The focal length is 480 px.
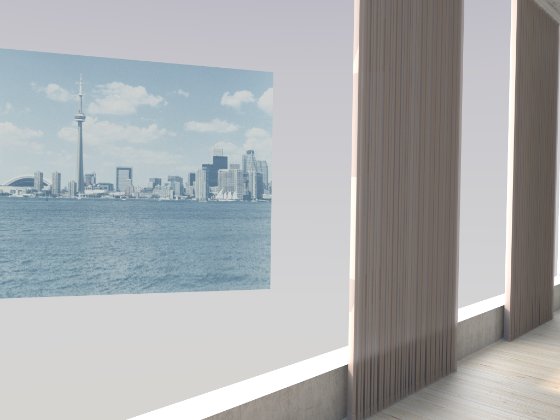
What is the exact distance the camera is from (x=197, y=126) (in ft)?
103

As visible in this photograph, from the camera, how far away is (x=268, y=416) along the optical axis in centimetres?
200

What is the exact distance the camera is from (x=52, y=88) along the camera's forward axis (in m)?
29.2

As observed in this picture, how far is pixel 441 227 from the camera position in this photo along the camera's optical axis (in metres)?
2.88

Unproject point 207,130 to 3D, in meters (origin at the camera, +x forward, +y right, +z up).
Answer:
(31.67, -4.73, 5.20)

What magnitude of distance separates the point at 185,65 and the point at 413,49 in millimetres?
30578

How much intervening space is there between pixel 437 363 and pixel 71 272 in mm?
30193

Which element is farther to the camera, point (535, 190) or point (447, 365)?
point (535, 190)

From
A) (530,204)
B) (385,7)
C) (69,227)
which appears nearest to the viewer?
(385,7)

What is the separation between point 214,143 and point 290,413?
3050 cm

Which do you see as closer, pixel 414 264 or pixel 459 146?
pixel 414 264

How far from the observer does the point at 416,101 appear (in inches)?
105

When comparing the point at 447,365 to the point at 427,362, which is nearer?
the point at 427,362

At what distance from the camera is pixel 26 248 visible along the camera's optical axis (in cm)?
2898

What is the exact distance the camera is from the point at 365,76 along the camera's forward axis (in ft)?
7.54

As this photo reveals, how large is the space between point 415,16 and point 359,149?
92 cm

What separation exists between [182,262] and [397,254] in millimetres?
29847

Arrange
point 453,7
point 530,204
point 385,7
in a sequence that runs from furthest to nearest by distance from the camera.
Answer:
point 530,204 → point 453,7 → point 385,7

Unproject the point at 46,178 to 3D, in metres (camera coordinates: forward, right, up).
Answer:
(29.18, -14.04, 1.89)

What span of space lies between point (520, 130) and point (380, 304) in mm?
2233

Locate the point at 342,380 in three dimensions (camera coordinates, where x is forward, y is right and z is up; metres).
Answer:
(2.35, 0.30, -0.83)

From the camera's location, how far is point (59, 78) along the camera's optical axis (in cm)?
2926

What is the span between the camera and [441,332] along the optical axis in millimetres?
2918
